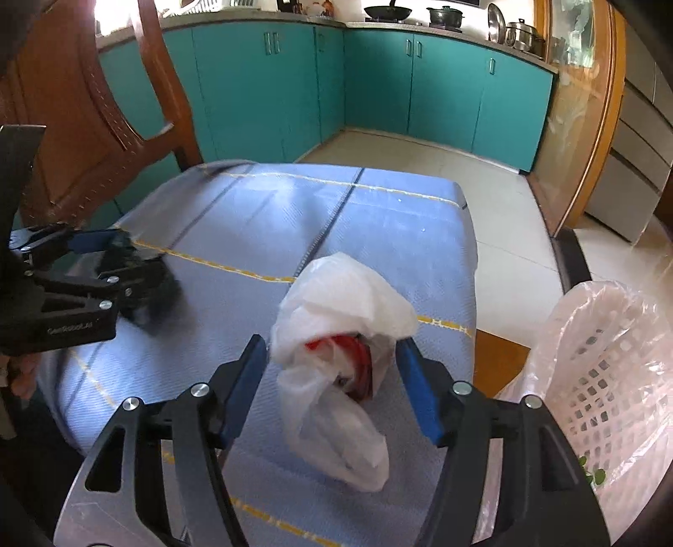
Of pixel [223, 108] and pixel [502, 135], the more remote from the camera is pixel [502, 135].
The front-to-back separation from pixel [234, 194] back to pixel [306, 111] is 77.5 cm.
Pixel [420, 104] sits 121.5 cm from the camera.
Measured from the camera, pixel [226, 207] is 27.7 cm away.
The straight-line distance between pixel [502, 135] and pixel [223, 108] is 144.6 cm.
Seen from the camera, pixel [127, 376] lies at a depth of 14.2 cm.
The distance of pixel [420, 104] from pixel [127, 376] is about 165.6 cm.
